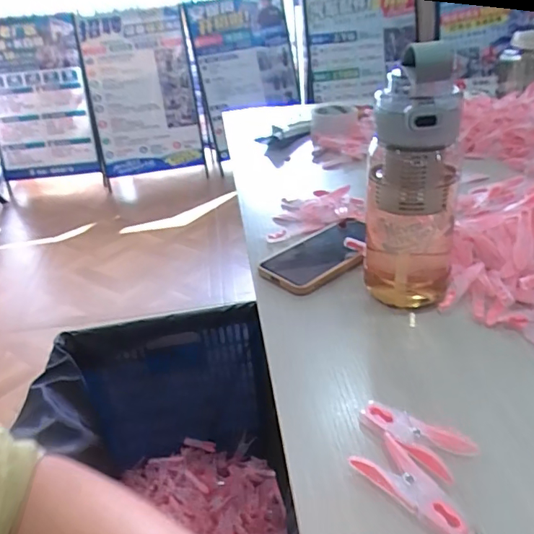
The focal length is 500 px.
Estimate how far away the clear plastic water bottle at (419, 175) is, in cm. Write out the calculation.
Edge pixels: (421, 41), (408, 309)
Real size ≈ 24.3 cm
Size in pixels = √((421 - 408)² + (309 - 41)²) = 268 px
Depth = focal length × real size / size in pixels = 500 × 24.3 / 268 = 45.3 cm
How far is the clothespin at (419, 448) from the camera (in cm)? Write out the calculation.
Edge pixels: (359, 412), (453, 480)
Real size ≈ 8.0 cm
Size in pixels = √((453 - 359)² + (480 - 412)²) = 116 px
Depth = focal length × real size / size in pixels = 500 × 8.0 / 116 = 34.5 cm
